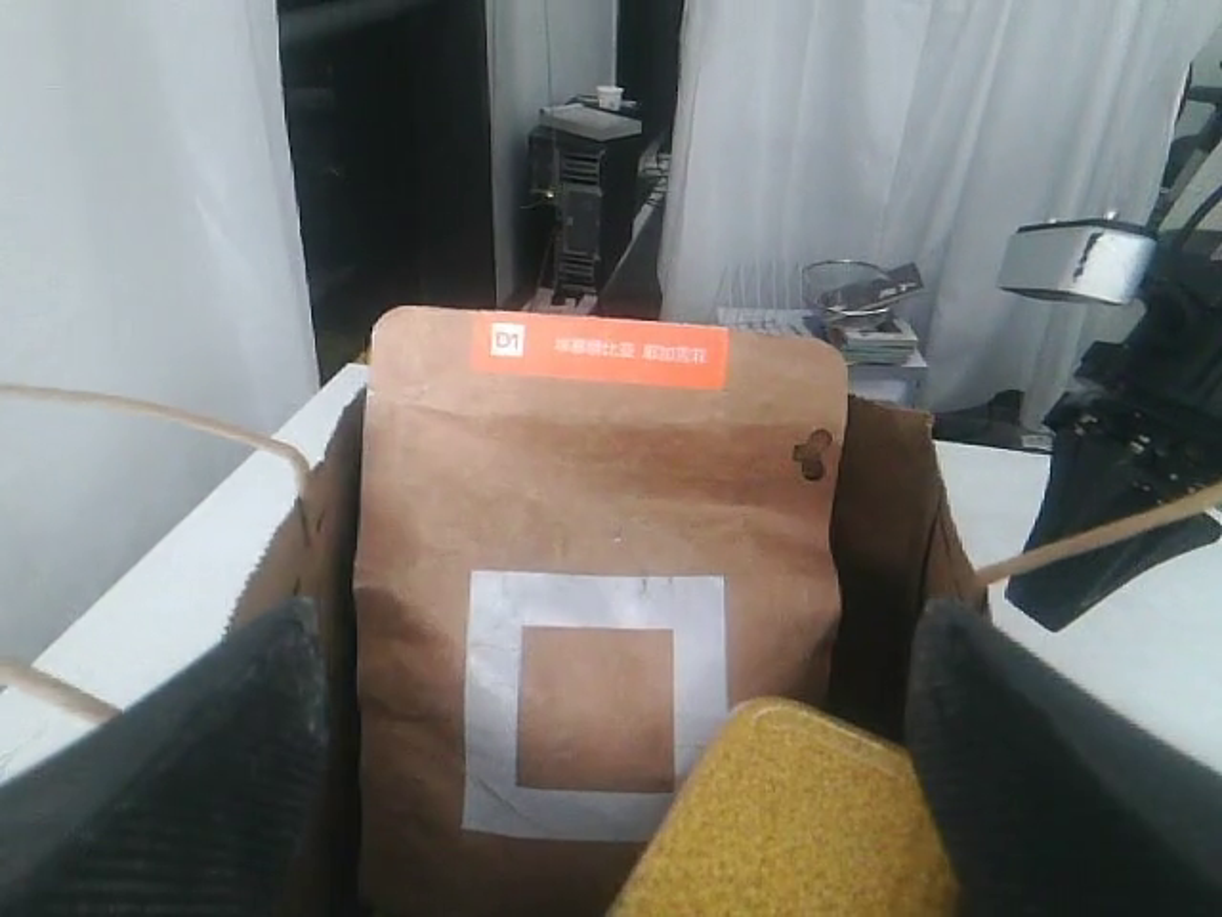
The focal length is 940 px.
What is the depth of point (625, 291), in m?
2.274
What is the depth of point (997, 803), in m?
0.096
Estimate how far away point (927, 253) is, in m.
1.869
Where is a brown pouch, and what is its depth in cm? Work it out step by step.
Position in the image: (596, 568)
Opposite edges: (358, 609), (835, 626)
Size in pixels = sqrt((835 - 358)**2 + (626 - 609)**2) = 477 px
Actual size ~ 11.4 cm
Distance = focal length * actual size / size in pixels = 940 * 11.4 / 477 = 22.5 cm
